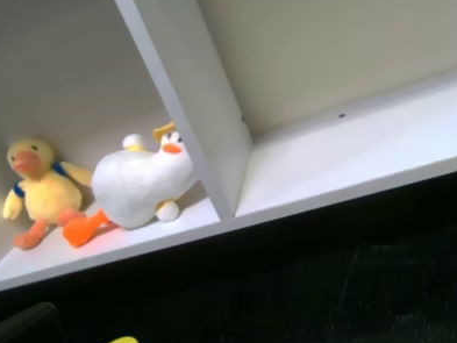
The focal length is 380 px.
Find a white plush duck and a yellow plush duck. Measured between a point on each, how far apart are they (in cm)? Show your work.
White plush duck: at (143, 178), depth ~ 34.8 cm
Yellow plush duck: at (48, 190), depth ~ 45.0 cm
Gap in the image plane ~ 14.1 cm
Depth gap = 45.0 - 34.8 = 10.2 cm
Distance = sqrt(gap in the image plane**2 + depth gap**2) = sqrt(14.1**2 + 10.2**2) = 17.4 cm
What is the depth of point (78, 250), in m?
0.386
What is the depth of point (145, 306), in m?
0.418
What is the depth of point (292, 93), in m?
0.469
